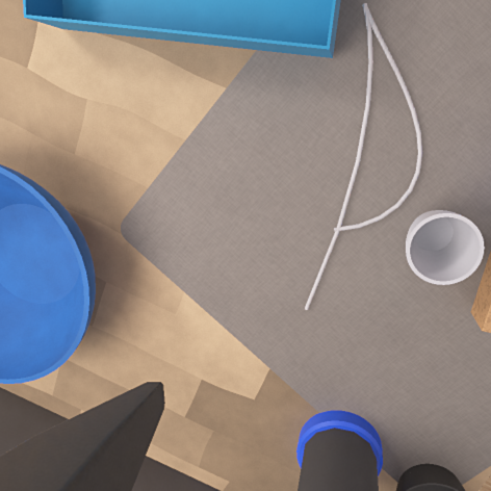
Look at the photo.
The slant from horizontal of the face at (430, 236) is 0°.
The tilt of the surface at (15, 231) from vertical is 90°.
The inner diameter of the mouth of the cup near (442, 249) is 52 mm.
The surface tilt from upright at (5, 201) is 50°.
